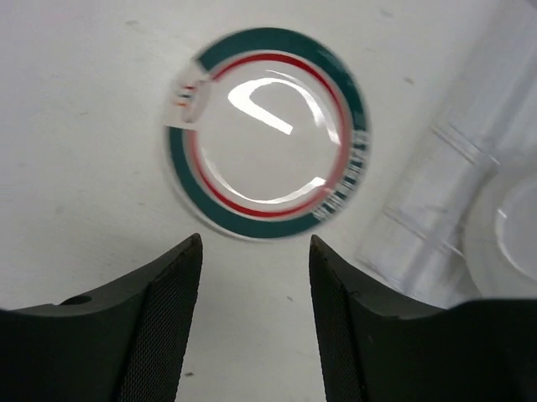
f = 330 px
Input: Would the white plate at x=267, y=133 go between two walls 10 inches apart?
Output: yes
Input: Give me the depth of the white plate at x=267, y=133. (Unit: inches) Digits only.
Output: 13.0
